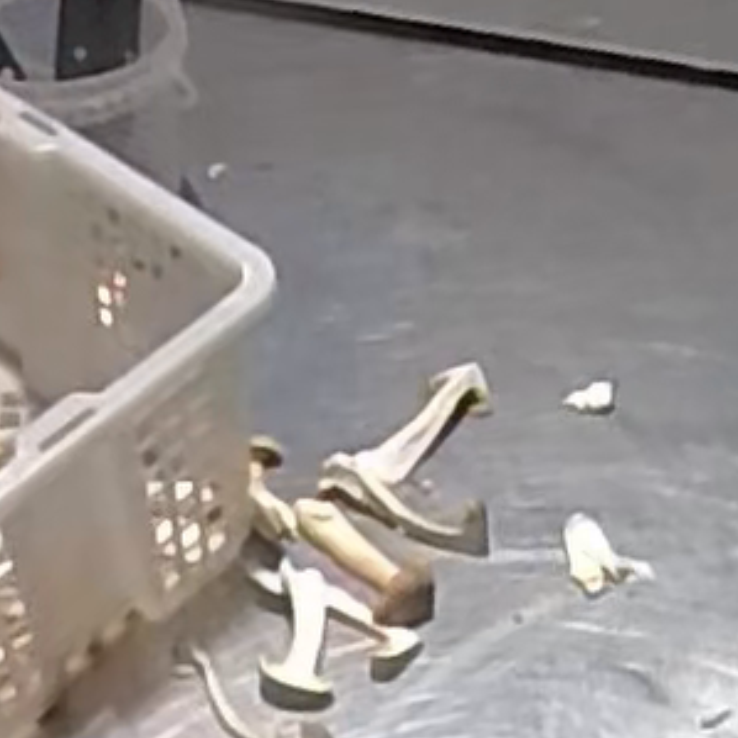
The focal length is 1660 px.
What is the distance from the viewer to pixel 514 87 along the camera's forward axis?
3.497 ft

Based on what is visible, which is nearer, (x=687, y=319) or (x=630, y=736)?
(x=630, y=736)

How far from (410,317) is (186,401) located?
224mm

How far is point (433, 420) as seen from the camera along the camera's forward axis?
0.836m

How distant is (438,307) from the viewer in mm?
912

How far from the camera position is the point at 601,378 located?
86.4cm

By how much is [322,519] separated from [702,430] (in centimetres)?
20.5

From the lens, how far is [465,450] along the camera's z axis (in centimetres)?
83.3

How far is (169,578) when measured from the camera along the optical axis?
2.526ft

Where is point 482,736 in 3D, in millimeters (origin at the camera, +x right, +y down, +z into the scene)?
(49, 158, 717)

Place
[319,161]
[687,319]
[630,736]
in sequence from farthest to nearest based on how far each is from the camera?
1. [319,161]
2. [687,319]
3. [630,736]

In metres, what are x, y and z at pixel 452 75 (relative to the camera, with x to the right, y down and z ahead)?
(0.055, -0.191, 1.073)

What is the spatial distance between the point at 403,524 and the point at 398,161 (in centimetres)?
29.3

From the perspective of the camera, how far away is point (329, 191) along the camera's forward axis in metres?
0.984

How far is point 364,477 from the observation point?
2.645ft

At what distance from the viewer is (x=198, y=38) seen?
1.135 m

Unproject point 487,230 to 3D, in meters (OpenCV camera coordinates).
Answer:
(0.069, -0.081, 0.964)

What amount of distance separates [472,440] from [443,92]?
1.024 ft

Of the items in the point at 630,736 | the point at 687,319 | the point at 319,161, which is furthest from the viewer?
the point at 319,161

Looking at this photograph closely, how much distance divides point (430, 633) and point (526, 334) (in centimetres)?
20.7

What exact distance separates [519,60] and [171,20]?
26.6cm

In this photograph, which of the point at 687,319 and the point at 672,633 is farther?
the point at 687,319
